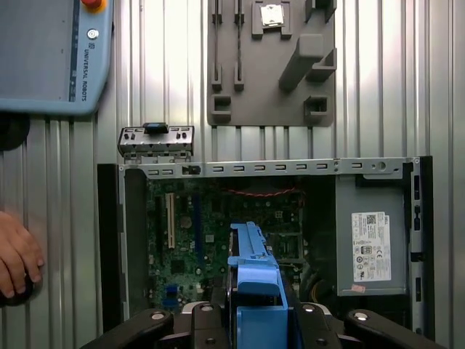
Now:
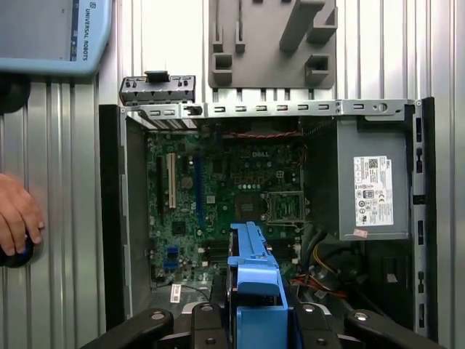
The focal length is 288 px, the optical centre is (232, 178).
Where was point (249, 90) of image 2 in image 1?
[248, 128]
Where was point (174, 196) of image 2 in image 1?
[173, 236]
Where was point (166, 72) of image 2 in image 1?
[164, 124]
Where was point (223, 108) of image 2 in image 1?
[221, 168]
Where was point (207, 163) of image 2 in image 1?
[206, 202]
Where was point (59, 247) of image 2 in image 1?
[58, 284]
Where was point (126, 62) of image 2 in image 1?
[124, 99]
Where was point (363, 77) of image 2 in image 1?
[362, 114]
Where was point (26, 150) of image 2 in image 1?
[25, 187]
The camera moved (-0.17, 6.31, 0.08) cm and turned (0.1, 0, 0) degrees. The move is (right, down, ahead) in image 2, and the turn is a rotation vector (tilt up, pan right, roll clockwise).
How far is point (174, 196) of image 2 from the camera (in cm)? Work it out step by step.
Same point in image 1: (173, 236)
Lens distortion: small
Without the rotation = (173, 236) rotated by (-0.1, 0, 0) degrees = (173, 237)
Parallax in y = 237 - 196 = 41 px
Pixels from centre = 237 - 178 = 59 px
Depth = (focal length × move down - pixels from centre × move ahead) / parallax = (288 × 6.31 - 59 × 0.08) / 41 = (1817.28 - 4.72) / 41 = 1812.56 / 41 = 44.2 cm
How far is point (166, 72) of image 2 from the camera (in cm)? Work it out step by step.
Same point in image 1: (164, 124)
Lens distortion: small
Without the rotation = (164, 124) rotated by (-0.1, 0, 0) degrees = (164, 125)
Parallax in y = 125 - 72 = 53 px
Pixels from centre = 125 - 178 = -53 px
Depth = (focal length × move down - pixels from centre × move ahead) / parallax = (288 × 6.31 - (-53) × 0.08) / 53 = (1817.28 - (-4.24)) / 53 = 1821.52 / 53 = 34.4 cm
